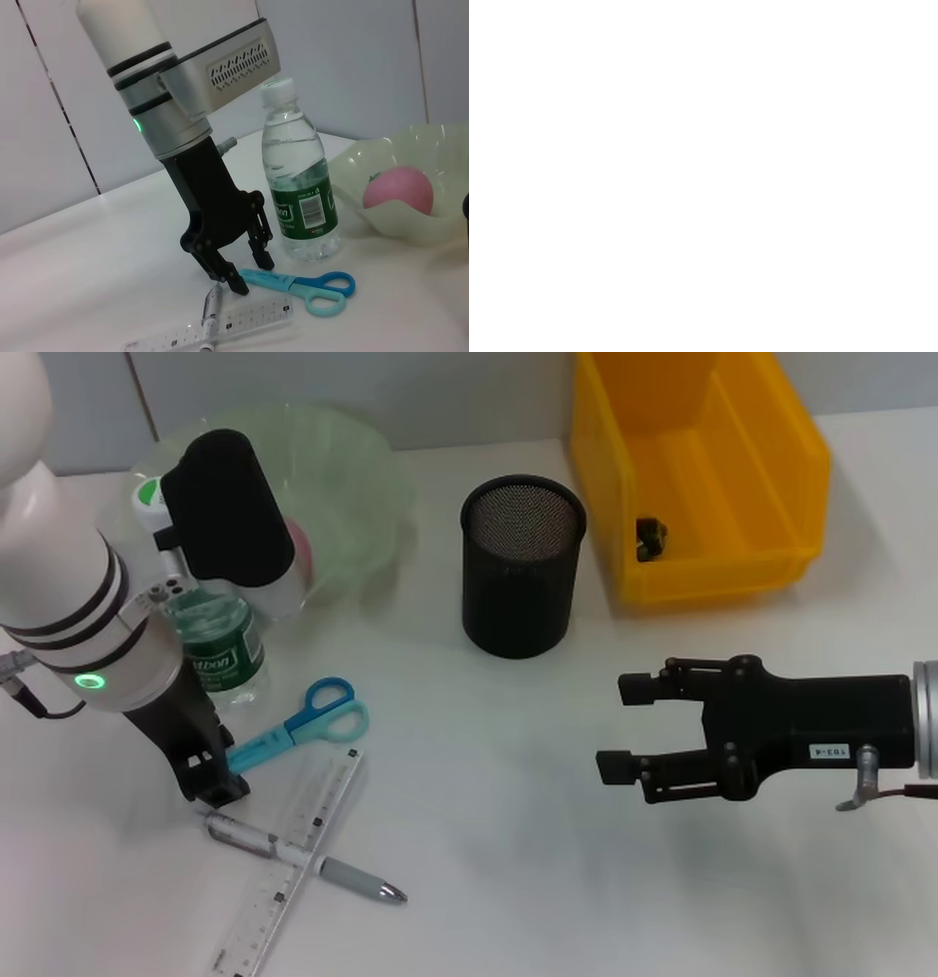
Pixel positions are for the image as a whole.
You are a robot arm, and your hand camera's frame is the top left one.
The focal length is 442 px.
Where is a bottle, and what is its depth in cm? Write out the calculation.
Position in the image: (299, 184)
Edges: (275, 80), (317, 259)
Span in the image = √((317 − 275)² + (259 − 80)²) = 184 px
Physical span ≈ 17.8 cm
Distance = focal length × physical span / span in the image = 442 × 17.8 / 184 = 42.8 cm
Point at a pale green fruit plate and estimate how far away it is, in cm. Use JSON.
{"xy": [410, 220], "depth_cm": 39.4}
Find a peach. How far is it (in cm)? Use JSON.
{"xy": [399, 192], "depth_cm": 42.1}
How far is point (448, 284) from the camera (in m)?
0.366
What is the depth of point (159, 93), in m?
0.334
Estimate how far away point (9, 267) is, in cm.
63.3
